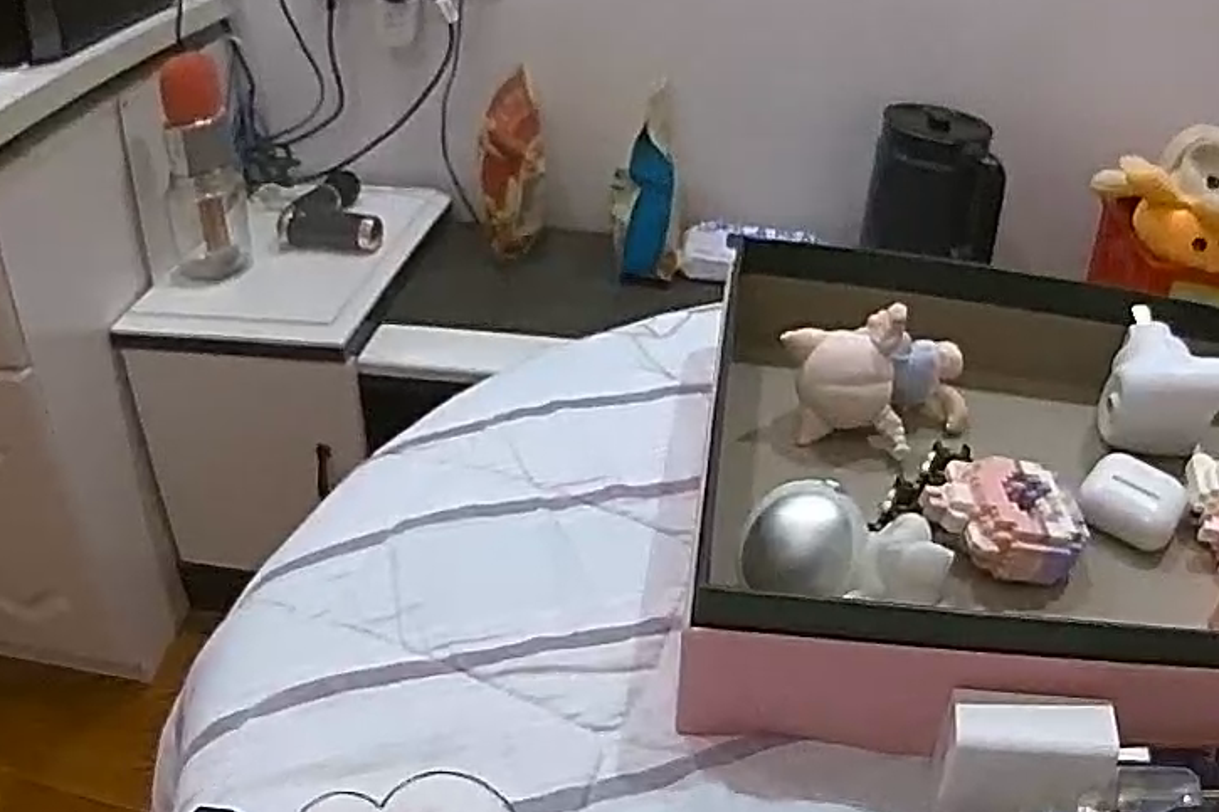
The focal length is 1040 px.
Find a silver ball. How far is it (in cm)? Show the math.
Pixel: (802, 538)
Opposite edges: (744, 537), (860, 537)
Size in the image = 860 - 744 = 116 px
True size ≈ 3.7 cm
Distance = focal length * true size / size in the image = 1040 * 3.7 / 116 = 33.2 cm
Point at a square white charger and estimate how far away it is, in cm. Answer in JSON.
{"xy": [1023, 754], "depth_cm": 27.2}
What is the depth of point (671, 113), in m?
1.205
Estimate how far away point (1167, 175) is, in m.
0.978
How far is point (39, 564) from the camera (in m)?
1.050
